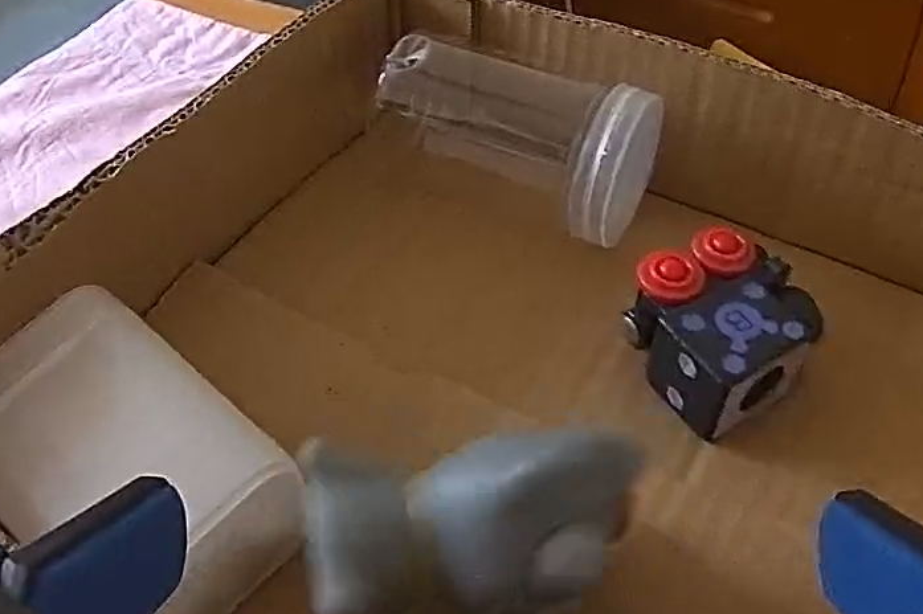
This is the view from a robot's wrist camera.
Which way across the photo must the white lid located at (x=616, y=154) be dragged so that it reaches the box located at (x=366, y=291)? Answer right or left.
left

If the box located at (x=366, y=291) were slid to the white lid, which way would it move in the image, down or up?
up

